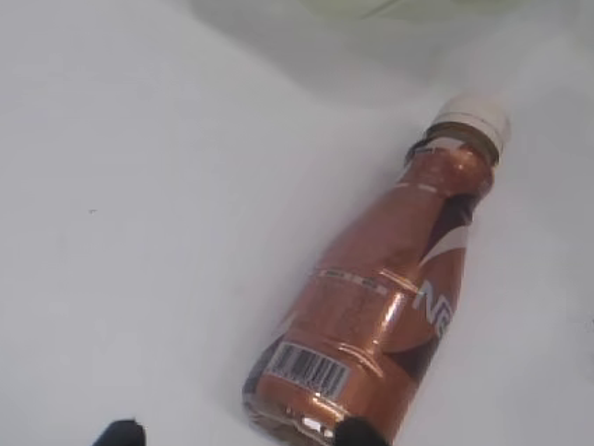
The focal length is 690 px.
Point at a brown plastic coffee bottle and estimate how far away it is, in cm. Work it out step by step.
Pixel: (361, 332)
Opposite edges: (337, 240), (453, 313)
Apparent size = √((453 - 337)² + (313 - 240)²) = 137 px
Actual size ≈ 5.1 cm
Distance = focal length · actual size / apparent size = 690 · 5.1 / 137 = 25.7 cm
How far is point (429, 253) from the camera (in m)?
0.253
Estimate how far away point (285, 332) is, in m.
0.252
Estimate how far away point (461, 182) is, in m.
0.275
